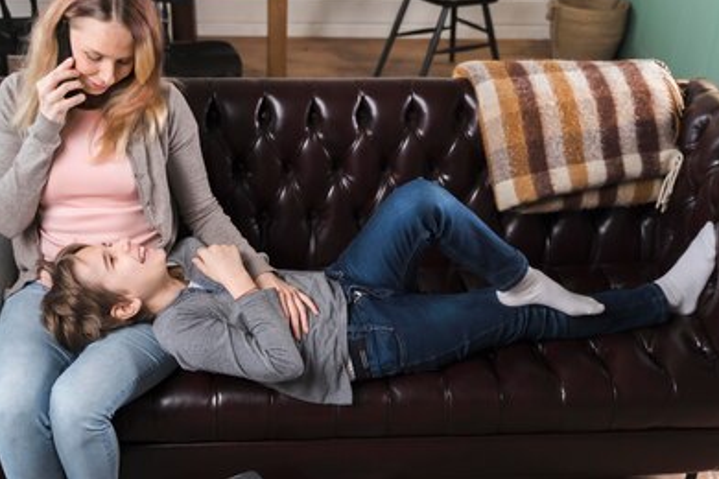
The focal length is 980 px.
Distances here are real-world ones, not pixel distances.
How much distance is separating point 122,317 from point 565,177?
110 centimetres

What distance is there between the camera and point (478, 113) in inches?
94.6

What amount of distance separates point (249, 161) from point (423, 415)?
0.78 meters

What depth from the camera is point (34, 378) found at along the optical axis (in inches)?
72.5

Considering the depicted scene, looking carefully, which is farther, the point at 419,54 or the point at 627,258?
the point at 419,54

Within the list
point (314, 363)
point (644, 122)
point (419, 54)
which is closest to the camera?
point (314, 363)

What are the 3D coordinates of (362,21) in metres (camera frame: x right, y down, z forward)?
(0.01, -1.15, 5.24)

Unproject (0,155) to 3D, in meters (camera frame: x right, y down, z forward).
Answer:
(-0.77, -0.18, 2.09)

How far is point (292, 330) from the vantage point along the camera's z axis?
2.00m

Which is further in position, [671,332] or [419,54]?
[419,54]

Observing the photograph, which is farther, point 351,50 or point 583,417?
point 351,50

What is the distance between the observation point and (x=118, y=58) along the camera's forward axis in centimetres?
199

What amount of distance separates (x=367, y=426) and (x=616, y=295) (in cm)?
64

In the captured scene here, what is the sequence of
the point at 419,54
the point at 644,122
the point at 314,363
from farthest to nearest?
the point at 419,54 → the point at 644,122 → the point at 314,363

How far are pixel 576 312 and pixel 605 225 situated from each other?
43 cm

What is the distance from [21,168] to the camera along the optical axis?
2005mm

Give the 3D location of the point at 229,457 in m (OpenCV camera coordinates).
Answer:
(-0.27, 0.45, 2.00)

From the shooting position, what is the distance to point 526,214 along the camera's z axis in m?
2.45

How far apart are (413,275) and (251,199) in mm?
441

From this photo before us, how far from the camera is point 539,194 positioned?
7.81 ft

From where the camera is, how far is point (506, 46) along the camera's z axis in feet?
17.3

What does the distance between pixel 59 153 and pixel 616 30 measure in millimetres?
3397

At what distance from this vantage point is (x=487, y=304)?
6.94 feet
